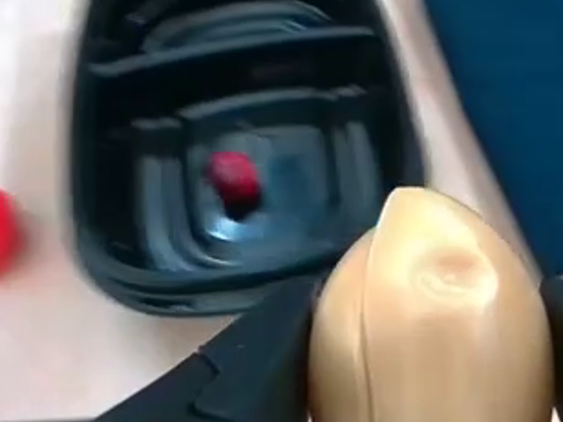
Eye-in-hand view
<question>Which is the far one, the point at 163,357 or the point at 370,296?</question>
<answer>The point at 163,357</answer>
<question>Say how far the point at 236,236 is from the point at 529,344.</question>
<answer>0.218 m</answer>
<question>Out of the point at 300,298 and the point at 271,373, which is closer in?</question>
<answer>The point at 271,373</answer>
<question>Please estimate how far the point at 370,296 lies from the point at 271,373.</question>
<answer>0.021 m</answer>
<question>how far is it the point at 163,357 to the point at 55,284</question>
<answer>0.068 m</answer>
